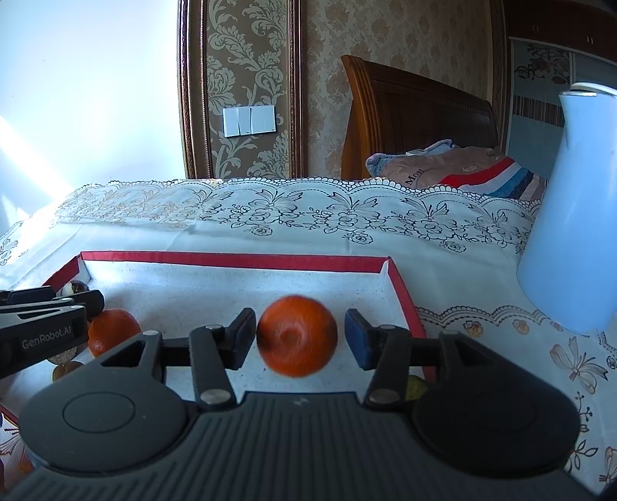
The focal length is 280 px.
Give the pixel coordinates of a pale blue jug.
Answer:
(575, 215)

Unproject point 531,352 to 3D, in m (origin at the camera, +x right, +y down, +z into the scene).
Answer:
(0.191, 0.089, 0.166)

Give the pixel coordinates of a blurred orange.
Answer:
(296, 336)

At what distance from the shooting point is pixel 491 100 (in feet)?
6.227

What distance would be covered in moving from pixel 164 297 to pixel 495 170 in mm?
1558

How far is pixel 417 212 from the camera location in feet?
1.355

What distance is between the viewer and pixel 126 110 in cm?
64.7

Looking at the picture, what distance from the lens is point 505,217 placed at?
1.333 ft

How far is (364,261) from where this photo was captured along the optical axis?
0.239m

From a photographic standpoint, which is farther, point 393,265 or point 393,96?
point 393,96

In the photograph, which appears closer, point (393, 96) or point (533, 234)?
point (533, 234)

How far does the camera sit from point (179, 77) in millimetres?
643

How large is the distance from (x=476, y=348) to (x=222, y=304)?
0.201 meters

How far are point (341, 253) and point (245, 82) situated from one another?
71.1 centimetres

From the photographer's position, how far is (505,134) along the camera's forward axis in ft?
7.907

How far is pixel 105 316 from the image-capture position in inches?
6.51

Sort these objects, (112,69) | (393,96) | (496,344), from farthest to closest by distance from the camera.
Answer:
(393,96) > (112,69) > (496,344)

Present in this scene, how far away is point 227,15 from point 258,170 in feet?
1.735

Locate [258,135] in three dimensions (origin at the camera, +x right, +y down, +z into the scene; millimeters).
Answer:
(-132, -346, 871)
